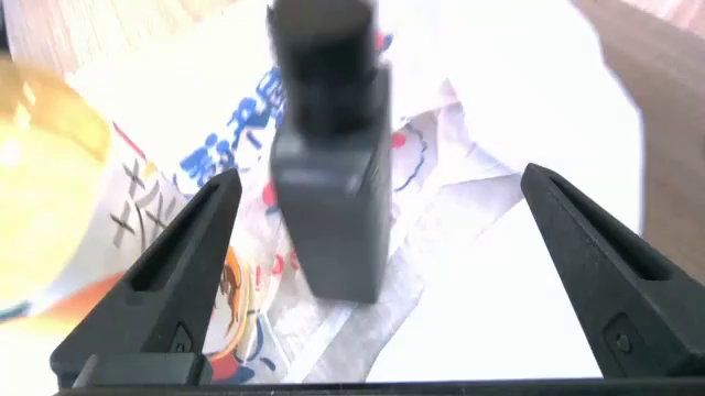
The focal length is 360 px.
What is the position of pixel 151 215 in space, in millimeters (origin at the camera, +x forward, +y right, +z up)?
(106, -59, -5)

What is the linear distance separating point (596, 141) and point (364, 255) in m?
0.125

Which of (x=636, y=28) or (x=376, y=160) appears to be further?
(x=636, y=28)

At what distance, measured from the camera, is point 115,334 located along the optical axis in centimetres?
6.4

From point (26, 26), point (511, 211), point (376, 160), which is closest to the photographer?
point (376, 160)

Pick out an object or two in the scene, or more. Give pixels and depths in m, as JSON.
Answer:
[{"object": "bag", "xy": [496, 264], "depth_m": 0.179}]

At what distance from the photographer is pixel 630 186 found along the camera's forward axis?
15.5 cm

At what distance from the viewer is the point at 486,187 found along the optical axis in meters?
0.217

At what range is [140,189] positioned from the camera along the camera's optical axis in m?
0.102

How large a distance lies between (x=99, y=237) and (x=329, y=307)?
12.4cm

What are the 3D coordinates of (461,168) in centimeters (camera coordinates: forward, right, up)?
(22.6, 6.9, 1.8)

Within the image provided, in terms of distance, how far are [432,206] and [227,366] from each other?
5.54 inches

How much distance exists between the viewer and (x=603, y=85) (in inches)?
6.52

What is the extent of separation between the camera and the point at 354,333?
181 mm

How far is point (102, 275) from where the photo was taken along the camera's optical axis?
3.59 inches

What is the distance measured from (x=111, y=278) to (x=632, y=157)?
0.203m

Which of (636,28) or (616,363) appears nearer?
(616,363)

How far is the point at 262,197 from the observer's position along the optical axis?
0.218 metres
